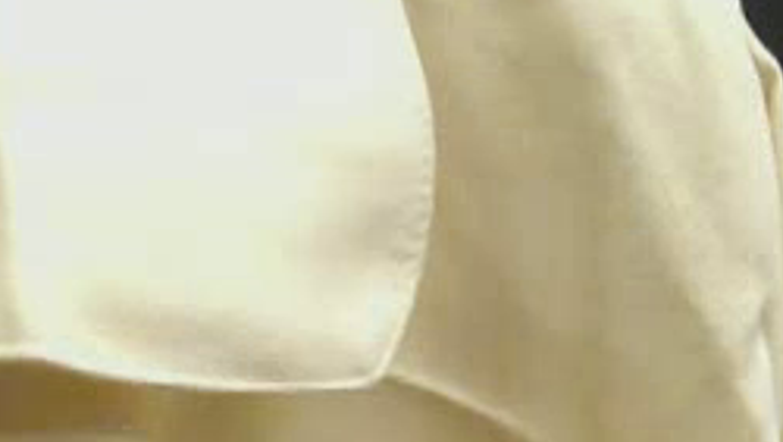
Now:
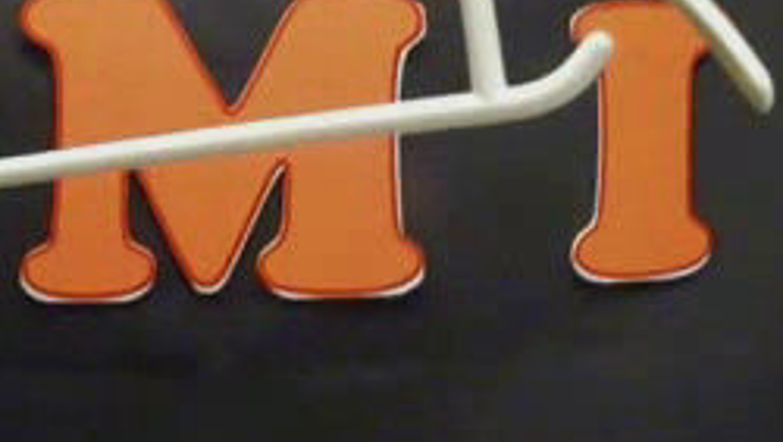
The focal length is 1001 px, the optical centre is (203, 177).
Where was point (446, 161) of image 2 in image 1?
hidden
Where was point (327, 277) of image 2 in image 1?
hidden
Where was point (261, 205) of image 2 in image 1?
hidden
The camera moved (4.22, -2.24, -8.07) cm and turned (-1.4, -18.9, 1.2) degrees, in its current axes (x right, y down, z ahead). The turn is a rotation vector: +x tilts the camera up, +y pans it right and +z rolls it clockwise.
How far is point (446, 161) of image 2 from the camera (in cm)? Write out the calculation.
Match in image 1: hidden, so can't triangulate
Depth ≈ 91.3 cm
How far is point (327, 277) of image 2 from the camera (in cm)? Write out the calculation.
Match in image 1: hidden, so can't triangulate
Depth ≈ 89.3 cm
